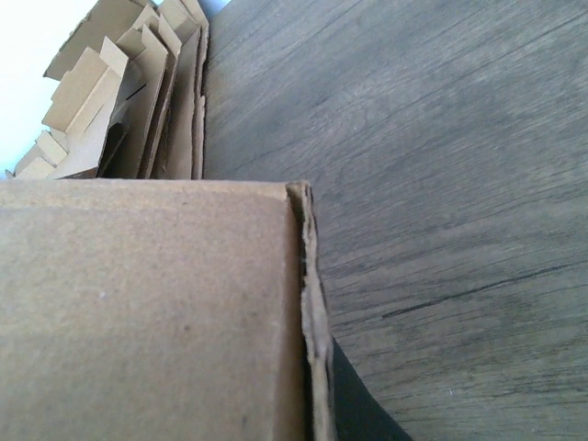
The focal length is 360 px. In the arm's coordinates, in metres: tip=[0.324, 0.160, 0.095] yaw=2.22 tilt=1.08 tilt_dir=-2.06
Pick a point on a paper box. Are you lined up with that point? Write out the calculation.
Paper box: pixel (163, 311)
Spot straight below the gripper: (298, 349)
Error right in the picture: about -0.003 m
Error up in the picture: about 0.002 m
Picture right, in the arm's axes = (cos(yaw), sin(yaw)) = (cos(2.22), sin(2.22)) = (-0.605, 0.797)
Picture up, in the arm's axes = (-sin(yaw), cos(yaw)) = (-0.797, -0.605)
Move = error right * picture right + error up * picture up = -0.003 * (-0.605, 0.797) + 0.002 * (-0.797, -0.605) = (0.000, -0.004) m
Goal = tip + move = (0.324, 0.160) + (0.000, -0.004) = (0.324, 0.156) m
Length of the move = sqrt(0.000^2 + (-0.004)^2) = 0.004 m
Lined up (within 0.02 m)? 0.004 < 0.02, so yes
